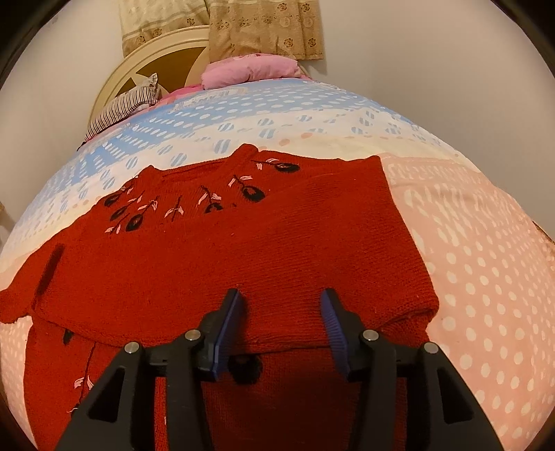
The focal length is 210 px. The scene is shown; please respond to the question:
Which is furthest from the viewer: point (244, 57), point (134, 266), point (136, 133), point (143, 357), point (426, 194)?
point (244, 57)

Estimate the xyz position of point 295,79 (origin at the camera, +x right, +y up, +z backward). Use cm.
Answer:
(8.1, 77.4, -83.2)

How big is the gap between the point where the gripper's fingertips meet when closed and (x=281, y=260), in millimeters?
23

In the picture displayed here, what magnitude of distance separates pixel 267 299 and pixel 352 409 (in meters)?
0.08

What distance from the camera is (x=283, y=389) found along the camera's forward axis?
8.7cm

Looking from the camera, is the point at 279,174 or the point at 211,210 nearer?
the point at 211,210

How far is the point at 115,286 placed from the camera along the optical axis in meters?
0.13

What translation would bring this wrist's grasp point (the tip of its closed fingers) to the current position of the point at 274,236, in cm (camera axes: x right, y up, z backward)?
(-0.4, 3.7, -1.9)

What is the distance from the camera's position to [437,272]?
0.12 m

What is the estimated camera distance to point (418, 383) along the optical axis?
0.05 meters

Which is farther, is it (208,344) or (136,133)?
(136,133)

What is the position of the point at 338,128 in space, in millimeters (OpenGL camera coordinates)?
(96, 174, -299)

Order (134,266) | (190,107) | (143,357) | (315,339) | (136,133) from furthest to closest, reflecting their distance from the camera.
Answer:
(190,107) > (136,133) > (134,266) > (315,339) > (143,357)

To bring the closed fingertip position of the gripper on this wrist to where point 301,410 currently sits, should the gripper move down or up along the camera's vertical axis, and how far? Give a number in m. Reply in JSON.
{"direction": "down", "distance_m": 0.048}

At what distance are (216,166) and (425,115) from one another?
150.3 cm

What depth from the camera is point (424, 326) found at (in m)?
0.09

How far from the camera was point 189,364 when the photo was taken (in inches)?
2.27

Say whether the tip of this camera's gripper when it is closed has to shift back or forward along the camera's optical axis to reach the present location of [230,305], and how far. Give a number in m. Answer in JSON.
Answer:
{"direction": "back", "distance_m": 0.032}

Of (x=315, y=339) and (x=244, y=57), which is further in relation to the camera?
(x=244, y=57)

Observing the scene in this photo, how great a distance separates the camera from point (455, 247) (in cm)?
13.0

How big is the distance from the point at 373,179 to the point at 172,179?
9.08 inches

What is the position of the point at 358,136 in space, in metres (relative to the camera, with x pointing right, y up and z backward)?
(0.117, 0.148, -0.272)

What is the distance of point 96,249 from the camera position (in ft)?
0.53

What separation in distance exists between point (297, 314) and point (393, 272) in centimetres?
6.1

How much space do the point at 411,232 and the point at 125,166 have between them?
1.487 feet

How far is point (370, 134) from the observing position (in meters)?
0.28
